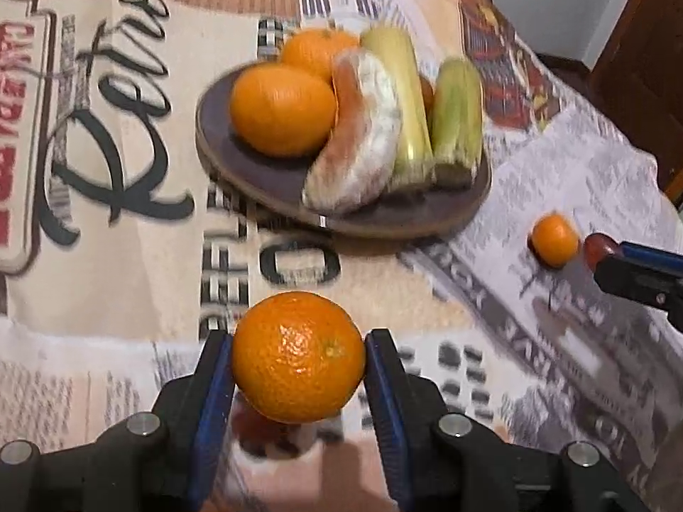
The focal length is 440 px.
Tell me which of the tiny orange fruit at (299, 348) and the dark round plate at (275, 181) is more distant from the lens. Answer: The dark round plate, I'd say.
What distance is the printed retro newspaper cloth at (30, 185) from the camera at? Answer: Its depth is about 22.3 cm.
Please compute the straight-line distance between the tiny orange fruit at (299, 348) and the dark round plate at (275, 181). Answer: Close to 15.0 cm.
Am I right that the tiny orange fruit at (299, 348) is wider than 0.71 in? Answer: Yes
